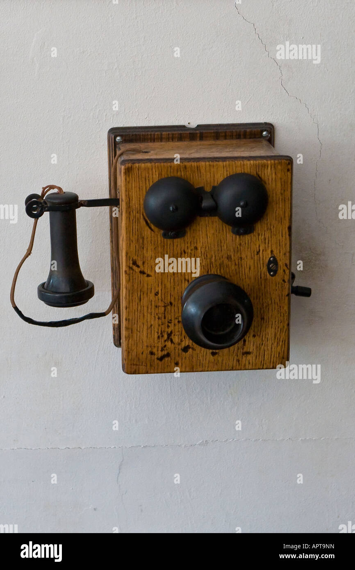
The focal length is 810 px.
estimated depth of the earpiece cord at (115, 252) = 109.0 cm.
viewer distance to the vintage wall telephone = 96.5 cm.
